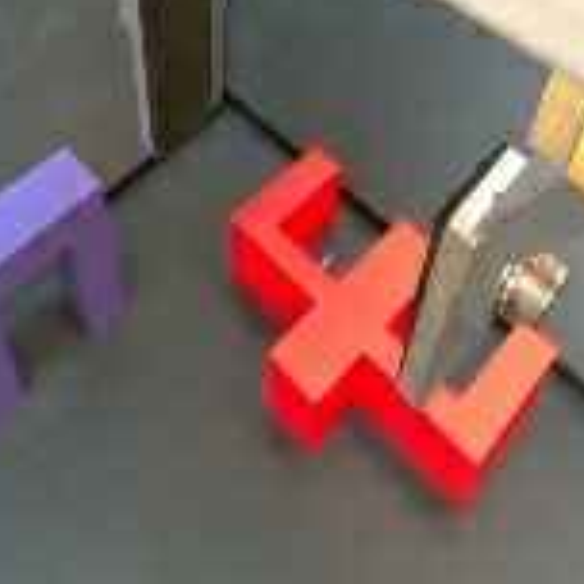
(1) What depth would a depth sensor at the camera report for pixel <393, 386> (centimetres)? No need to be exact.
Solution: 28 centimeters.
(2) Need the farther of pixel <363, 124> and pixel <109, 493> from the camera.
Solution: Pixel <363, 124>.
(3) What is the Euclidean distance between pixel <278, 121> and pixel <109, 493> (centimetres)? No need to be exact.
Solution: 22 centimeters.
